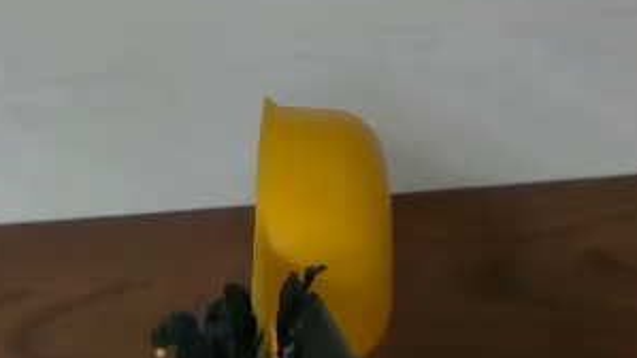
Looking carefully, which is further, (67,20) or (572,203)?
(572,203)

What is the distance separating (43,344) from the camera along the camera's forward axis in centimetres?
48.3

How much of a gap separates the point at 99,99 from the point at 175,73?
6.0cm

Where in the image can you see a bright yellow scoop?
(324, 222)

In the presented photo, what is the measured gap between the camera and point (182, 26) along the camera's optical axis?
0.43 meters

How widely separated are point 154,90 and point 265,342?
398 mm

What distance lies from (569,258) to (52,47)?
14.96 inches

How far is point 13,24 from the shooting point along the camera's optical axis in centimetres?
41.7

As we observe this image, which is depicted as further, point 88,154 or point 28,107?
point 88,154

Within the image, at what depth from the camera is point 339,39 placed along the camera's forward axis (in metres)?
0.45

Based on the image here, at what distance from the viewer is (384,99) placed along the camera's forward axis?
1.584ft

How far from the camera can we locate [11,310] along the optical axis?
50.3 cm

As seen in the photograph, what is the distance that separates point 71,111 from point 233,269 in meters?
0.16

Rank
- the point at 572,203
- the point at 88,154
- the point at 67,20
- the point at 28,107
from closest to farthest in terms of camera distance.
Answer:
the point at 67,20
the point at 28,107
the point at 88,154
the point at 572,203

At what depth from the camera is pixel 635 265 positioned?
19.60 inches

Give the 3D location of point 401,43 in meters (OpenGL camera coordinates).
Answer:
(0.053, 0.088, -0.450)

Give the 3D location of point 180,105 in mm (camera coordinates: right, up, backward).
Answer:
(-97, 51, -474)

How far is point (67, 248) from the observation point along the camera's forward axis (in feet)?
1.76
